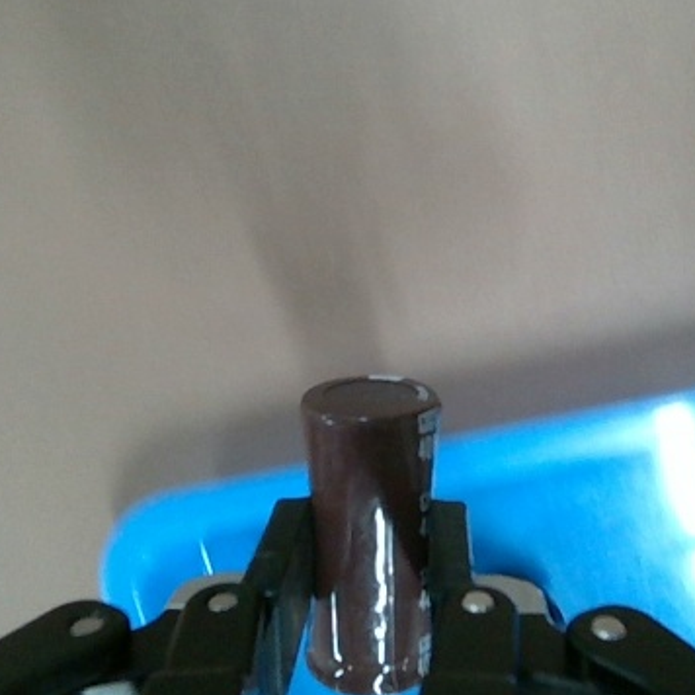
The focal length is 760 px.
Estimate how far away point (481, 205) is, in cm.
24.2
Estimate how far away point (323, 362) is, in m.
0.257
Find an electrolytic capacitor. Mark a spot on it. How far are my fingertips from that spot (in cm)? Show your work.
Where the fingertips would meet: at (368, 571), depth: about 16.4 cm
Electrolytic capacitor: at (367, 531), depth: about 14.3 cm
Forward = object depth - fingertip depth = 14.3 - 16.4 = -2.1 cm
Right of the fingertips: about 0.1 cm
Down from the fingertips: about -1.6 cm
Distance = sqrt(forward^2 + right^2 + down^2) = sqrt((-2.1)^2 + 0.1^2 + (-1.6)^2) = 2.6 cm
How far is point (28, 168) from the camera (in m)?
0.257
